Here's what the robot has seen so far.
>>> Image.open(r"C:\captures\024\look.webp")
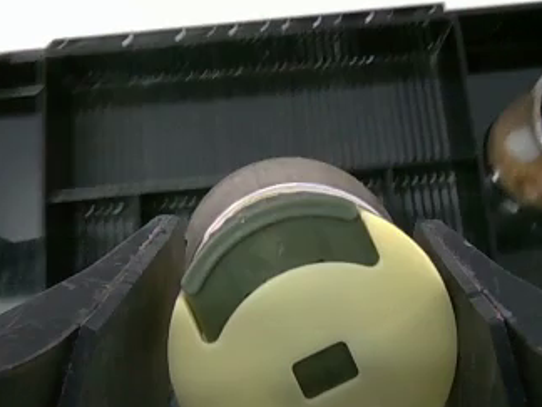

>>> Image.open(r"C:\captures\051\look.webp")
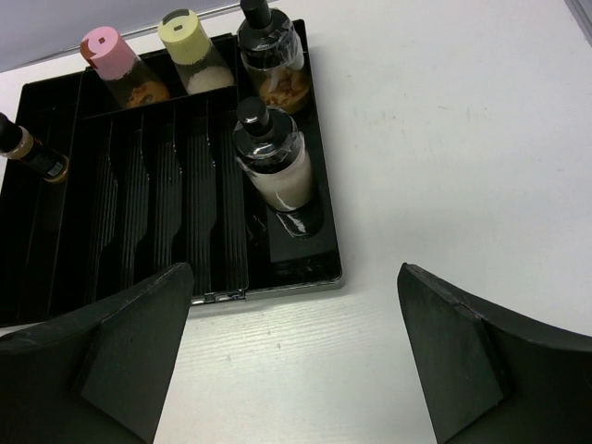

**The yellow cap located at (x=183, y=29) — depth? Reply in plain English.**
Around 14.9 inches.

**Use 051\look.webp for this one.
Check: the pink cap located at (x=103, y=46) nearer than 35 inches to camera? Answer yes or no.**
yes

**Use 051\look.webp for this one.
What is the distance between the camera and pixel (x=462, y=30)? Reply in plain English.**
It's about 17.8 inches away.

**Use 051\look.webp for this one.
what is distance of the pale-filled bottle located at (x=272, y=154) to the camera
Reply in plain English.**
Approximately 12.1 inches.

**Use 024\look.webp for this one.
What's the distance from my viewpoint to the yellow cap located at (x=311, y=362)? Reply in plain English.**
Estimated at 4.0 inches.

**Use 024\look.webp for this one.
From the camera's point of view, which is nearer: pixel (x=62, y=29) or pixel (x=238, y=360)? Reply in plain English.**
Closer: pixel (x=238, y=360)

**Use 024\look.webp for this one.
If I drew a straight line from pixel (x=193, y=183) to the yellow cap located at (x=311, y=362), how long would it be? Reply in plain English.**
Looks like 9.2 inches.

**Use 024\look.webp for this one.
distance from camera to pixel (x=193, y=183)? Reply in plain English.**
Somewhere near 12.9 inches.

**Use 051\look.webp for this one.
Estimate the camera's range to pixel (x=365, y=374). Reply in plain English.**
Somewhere near 13.3 inches.

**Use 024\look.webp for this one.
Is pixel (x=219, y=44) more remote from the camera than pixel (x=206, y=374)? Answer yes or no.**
yes

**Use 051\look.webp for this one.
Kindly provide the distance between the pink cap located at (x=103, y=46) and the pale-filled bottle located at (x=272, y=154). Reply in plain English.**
Close to 9.7 inches.

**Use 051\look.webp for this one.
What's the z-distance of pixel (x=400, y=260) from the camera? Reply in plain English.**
It's 14.5 inches away.

